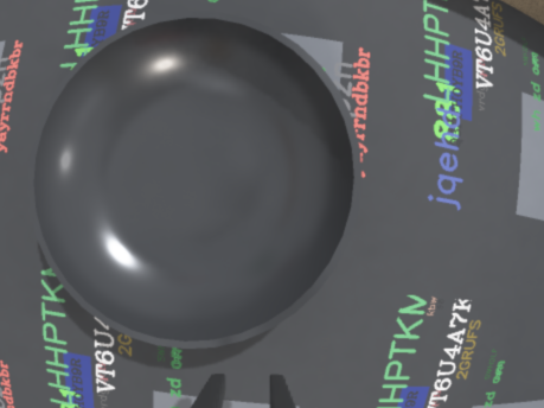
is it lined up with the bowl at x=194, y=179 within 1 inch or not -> no
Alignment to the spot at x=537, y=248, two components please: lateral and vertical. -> 5.8 inches to the right; 1.5 inches up
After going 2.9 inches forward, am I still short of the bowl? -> no
